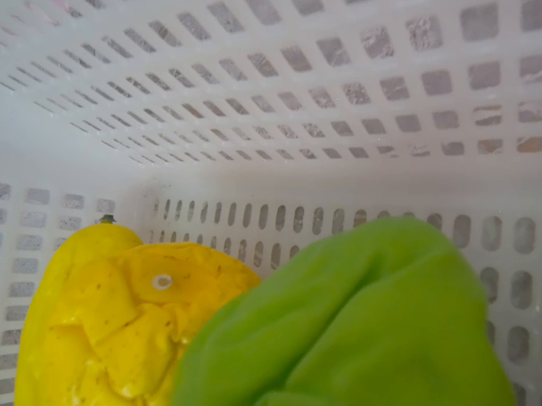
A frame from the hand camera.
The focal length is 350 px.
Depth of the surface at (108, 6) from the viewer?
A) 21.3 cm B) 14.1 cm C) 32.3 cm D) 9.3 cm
D) 9.3 cm
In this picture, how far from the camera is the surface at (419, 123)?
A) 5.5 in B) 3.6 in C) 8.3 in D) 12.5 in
B) 3.6 in
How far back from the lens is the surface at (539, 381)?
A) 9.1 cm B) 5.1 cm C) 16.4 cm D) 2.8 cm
A) 9.1 cm
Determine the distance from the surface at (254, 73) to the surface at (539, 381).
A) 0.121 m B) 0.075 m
A) 0.121 m
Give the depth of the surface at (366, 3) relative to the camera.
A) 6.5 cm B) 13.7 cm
A) 6.5 cm
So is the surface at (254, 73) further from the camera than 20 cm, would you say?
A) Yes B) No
B) No
